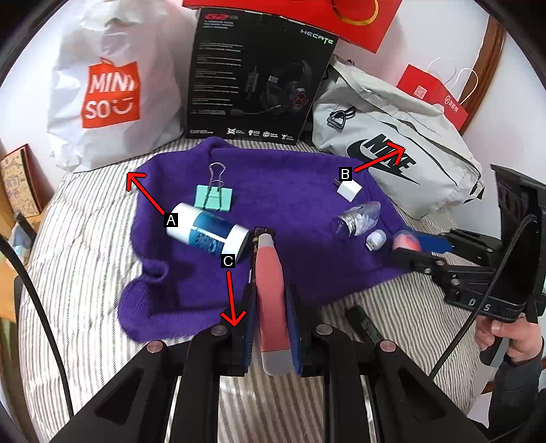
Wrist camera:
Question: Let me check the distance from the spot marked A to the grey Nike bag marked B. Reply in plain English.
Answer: A string stretched from the spot marked A to the grey Nike bag marked B would measure 43.9 cm.

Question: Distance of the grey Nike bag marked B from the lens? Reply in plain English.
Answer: In this image, the depth of the grey Nike bag marked B is roughly 28.7 cm.

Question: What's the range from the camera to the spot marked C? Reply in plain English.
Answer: The camera sees the spot marked C at a depth of 8.1 cm.

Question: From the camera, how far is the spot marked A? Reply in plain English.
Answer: From the lens, the spot marked A is about 24.7 cm away.

